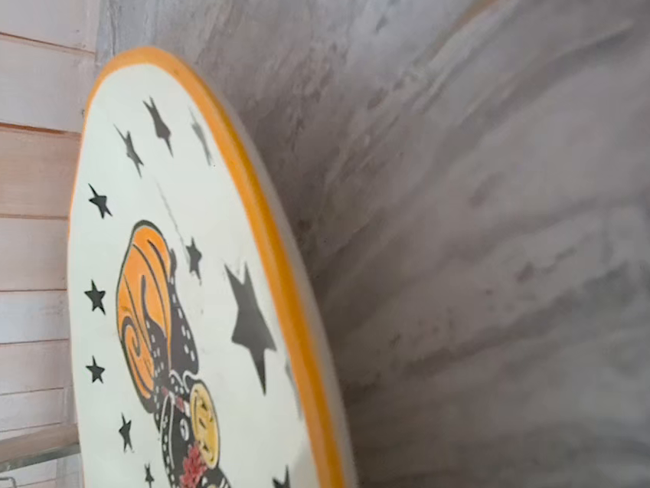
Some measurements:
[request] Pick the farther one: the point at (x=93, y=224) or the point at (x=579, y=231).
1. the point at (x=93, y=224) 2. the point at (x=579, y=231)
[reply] 1
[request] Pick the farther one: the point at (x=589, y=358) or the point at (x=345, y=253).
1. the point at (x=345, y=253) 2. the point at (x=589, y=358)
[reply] 1
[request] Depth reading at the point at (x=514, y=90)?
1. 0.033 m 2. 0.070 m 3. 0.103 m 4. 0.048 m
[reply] 2
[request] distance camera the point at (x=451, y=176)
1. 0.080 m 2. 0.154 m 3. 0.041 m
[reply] 1
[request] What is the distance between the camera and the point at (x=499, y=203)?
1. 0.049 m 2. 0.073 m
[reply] 2
